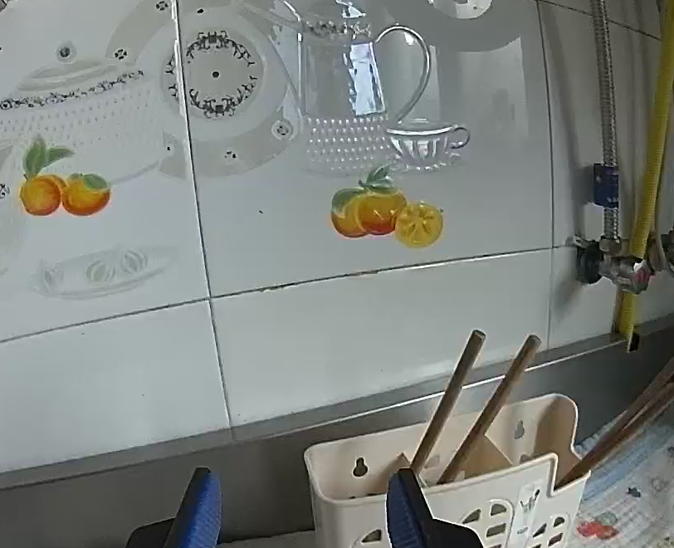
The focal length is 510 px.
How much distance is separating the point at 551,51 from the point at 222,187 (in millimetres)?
345

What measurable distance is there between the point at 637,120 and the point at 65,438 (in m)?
0.659

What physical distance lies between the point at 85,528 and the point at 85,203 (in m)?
0.254

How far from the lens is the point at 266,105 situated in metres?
0.361

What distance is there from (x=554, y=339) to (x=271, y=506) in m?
0.336

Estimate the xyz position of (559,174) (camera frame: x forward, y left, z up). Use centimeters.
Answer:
(47.1, -22.1, 10.4)

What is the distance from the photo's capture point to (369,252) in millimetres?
412

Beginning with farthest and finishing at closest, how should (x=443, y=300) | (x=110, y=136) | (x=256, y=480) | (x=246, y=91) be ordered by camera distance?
1. (x=443, y=300)
2. (x=256, y=480)
3. (x=246, y=91)
4. (x=110, y=136)

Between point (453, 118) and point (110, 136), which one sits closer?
point (110, 136)

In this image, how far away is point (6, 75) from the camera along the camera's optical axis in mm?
286

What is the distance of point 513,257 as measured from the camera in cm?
46.7

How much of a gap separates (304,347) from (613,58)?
1.501 feet

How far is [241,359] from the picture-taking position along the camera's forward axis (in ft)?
1.280

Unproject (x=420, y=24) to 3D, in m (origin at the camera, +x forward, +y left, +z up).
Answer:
(0.391, -0.071, 0.211)

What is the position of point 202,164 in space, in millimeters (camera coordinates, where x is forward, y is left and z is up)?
(353, 94, 80)

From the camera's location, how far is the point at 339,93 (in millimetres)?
379

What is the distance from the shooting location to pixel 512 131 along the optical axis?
0.442m

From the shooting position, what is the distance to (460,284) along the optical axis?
45.0 centimetres

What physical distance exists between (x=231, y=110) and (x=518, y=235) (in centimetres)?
28.1

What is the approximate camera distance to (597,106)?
1.558 ft

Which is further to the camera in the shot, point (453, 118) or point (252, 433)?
point (453, 118)

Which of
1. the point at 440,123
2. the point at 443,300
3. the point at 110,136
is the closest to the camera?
the point at 110,136

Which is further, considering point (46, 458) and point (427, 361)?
point (427, 361)
